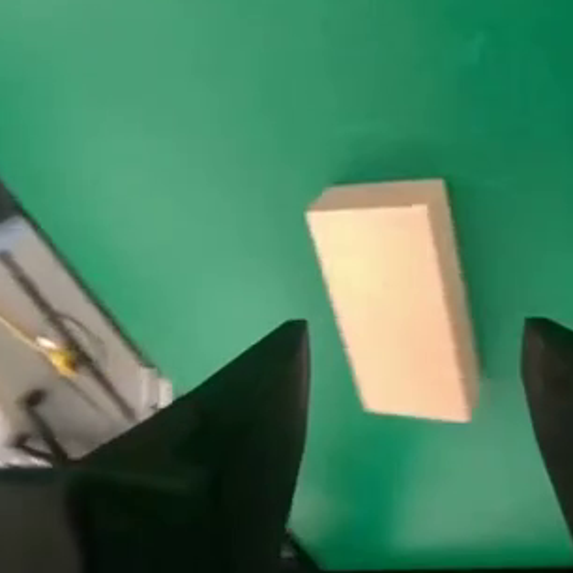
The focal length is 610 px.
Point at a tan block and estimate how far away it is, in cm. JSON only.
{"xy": [394, 296], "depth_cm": 14.8}
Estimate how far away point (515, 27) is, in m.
0.12
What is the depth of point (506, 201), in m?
0.14
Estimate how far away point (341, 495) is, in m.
0.22
